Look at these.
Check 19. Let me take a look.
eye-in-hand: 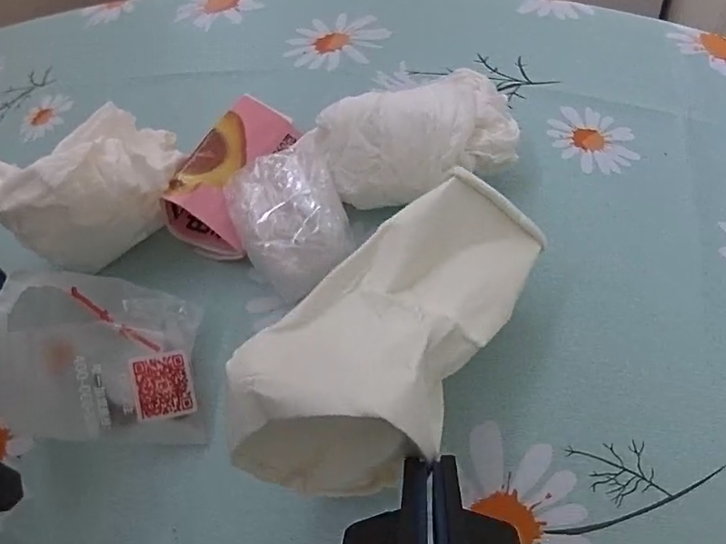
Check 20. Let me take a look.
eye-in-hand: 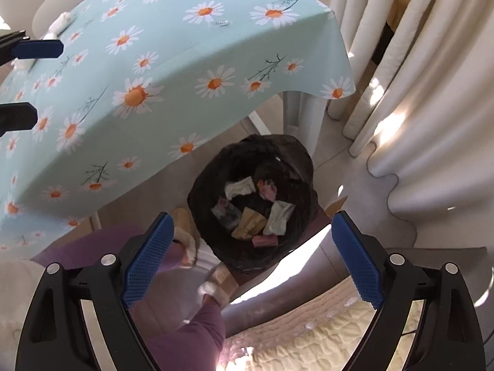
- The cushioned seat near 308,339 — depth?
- 38.8 centimetres
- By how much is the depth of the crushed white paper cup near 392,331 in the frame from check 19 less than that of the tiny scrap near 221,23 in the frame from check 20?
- 11.3 centimetres
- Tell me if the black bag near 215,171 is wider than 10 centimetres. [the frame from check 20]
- yes
